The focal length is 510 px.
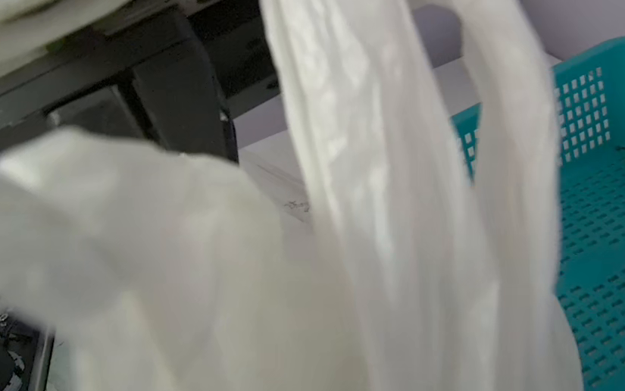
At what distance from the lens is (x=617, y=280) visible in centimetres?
42.4

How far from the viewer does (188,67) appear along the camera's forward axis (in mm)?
128

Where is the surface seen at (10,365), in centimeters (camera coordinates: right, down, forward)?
(-28.2, 14.6, 50.6)

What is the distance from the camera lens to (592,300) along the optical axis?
0.419 meters

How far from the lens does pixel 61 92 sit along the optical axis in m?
0.127

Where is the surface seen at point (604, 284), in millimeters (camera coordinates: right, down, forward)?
(244, 67, 426)

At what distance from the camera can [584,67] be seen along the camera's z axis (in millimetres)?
492

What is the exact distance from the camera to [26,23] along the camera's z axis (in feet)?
0.249

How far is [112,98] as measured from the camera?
12.7 centimetres

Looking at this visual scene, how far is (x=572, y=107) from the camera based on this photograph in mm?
505

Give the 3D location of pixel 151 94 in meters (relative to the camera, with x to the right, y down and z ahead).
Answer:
(-0.040, -0.024, 0.128)

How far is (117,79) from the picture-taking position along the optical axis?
0.129 m
